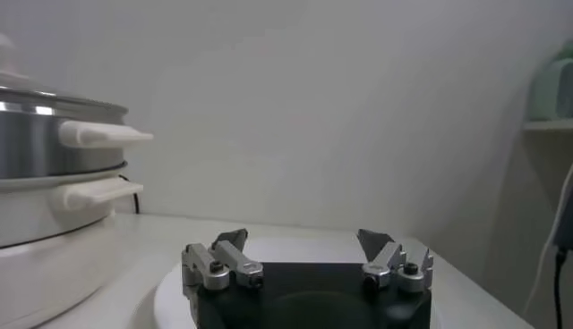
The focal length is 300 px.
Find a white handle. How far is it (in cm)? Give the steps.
Position in the image: (72, 197)
Edges: (50, 200), (143, 186)
Size in the image = sqrt((143 - 50)**2 + (200 - 186)**2) = 94 px
Real size ~ 9.1 cm
Depth = focal length * real size / size in the image = 300 * 9.1 / 94 = 29.0 cm
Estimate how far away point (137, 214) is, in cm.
65.7
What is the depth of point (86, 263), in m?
0.310
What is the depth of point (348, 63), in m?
0.633
